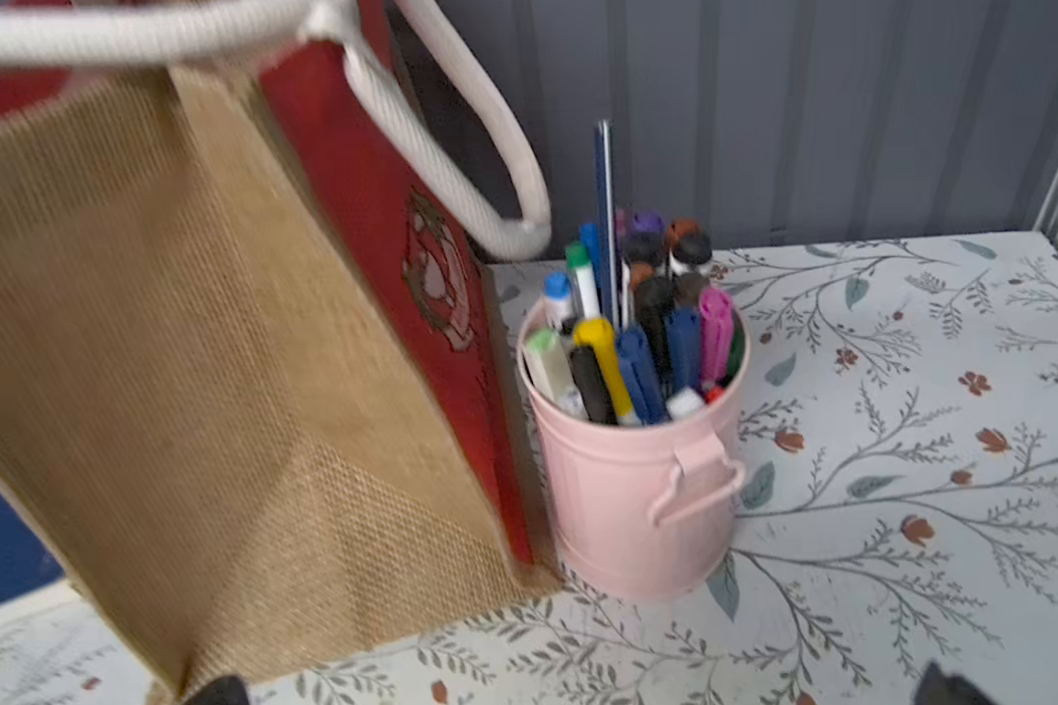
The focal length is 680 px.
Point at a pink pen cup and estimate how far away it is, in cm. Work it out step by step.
Location: (641, 487)
Endpoints: (545, 470), (742, 486)
Size in the image = √((742 - 545)² + (486 - 470)²) = 198 px
Actual size ≈ 8.2 cm
Depth = focal length · actual size / size in the image = 680 · 8.2 / 198 = 28.2 cm
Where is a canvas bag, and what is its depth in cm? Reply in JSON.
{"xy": [134, 216], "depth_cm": 20.1}
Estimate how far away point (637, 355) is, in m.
0.242
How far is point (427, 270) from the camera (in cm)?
27.0
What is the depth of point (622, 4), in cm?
40.3
